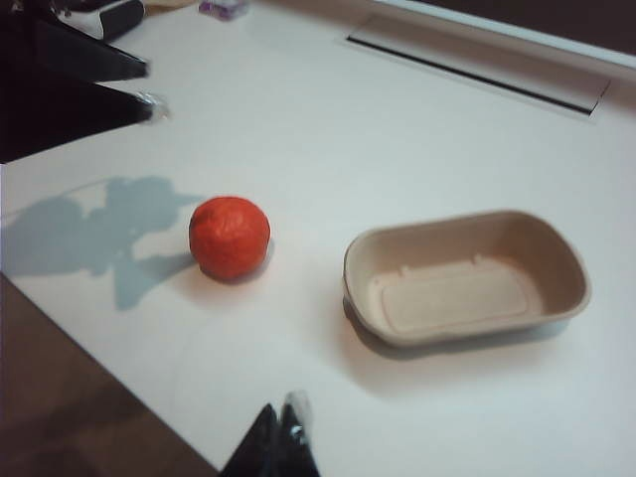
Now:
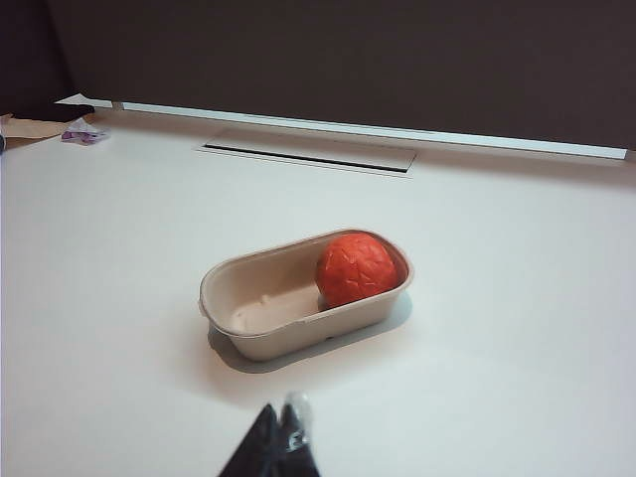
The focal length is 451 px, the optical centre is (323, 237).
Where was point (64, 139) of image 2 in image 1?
[201, 10]
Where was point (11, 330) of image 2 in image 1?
[163, 251]
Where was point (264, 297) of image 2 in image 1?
[404, 268]
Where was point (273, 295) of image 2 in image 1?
[414, 268]
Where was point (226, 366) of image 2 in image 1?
[359, 341]
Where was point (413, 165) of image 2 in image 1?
[602, 104]
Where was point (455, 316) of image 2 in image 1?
[620, 341]
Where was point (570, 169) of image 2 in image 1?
out of view
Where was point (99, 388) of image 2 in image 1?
[242, 337]
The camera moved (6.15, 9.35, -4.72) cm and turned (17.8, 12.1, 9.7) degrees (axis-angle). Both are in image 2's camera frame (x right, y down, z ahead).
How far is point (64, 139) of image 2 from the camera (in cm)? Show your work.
In image 1: (201, 10)
Lens distortion: small
Corrected for the turn = (201, 10) rotated by (-17.8, -12.1, -9.7) degrees = (82, 185)
Parallax in y = 185 - 139 = 46 px
Pixels from centre = 185 - 237 = -52 px
Depth = (focal length * move down - pixels from centre * move ahead) / parallax = (451 * 9.35 - (-52) * (-4.72)) / 46 = (4216.85 - 245.44) / 46 = 3971.41 / 46 = 86.3 cm
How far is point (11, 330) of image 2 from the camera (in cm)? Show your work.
In image 1: (163, 251)
Lens distortion: small
Corrected for the turn = (163, 251) rotated by (-17.8, -12.1, -9.7) degrees = (46, 450)
Parallax in y = 450 - 330 = 120 px
Pixels from centre = 450 - 237 = 213 px
Depth = (focal length * move down - pixels from centre * move ahead) / parallax = (451 * 9.35 - 213 * (-4.72)) / 120 = (4216.85 - (-1005.36)) / 120 = 5222.21 / 120 = 43.5 cm
